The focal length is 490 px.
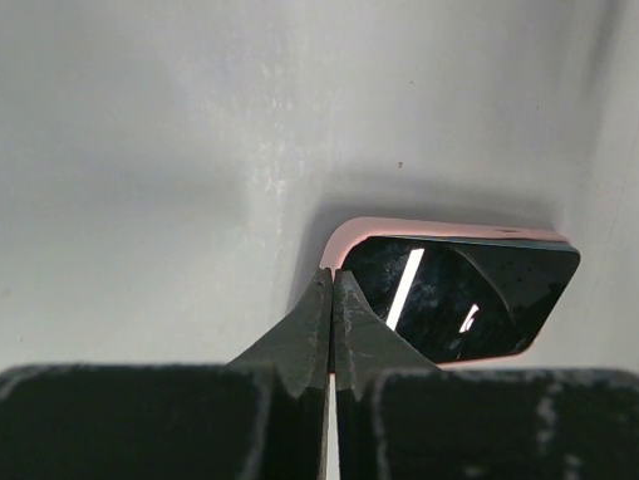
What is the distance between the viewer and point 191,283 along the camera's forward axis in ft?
0.584

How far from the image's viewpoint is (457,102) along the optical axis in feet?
0.642

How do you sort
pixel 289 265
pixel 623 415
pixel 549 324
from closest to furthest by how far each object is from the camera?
pixel 623 415, pixel 289 265, pixel 549 324

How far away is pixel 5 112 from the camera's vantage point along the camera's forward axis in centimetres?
13.3

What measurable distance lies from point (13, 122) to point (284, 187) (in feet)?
0.276

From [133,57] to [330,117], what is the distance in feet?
0.221

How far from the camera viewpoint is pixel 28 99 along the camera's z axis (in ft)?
0.440

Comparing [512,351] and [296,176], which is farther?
[512,351]

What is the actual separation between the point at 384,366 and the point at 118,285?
0.117m

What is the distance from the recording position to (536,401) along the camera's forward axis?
3.3 cm

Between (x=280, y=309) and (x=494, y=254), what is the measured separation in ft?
0.323

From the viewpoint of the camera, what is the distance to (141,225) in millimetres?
162

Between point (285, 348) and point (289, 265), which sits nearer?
point (285, 348)

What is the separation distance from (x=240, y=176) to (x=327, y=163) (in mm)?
33

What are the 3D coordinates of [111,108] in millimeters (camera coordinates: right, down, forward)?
(-61, -39, 144)

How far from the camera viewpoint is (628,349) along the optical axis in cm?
35.4

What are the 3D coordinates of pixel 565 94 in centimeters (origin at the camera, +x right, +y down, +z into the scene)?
(11.5, -6.8, 22.0)

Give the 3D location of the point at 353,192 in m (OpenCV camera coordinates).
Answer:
(0.013, -0.019, 0.192)

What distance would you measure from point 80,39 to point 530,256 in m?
0.202

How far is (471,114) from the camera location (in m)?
0.201

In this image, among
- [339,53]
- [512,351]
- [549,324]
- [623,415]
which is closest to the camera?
[623,415]

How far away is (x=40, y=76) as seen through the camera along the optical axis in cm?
13.3

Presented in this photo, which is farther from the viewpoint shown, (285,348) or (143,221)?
(143,221)
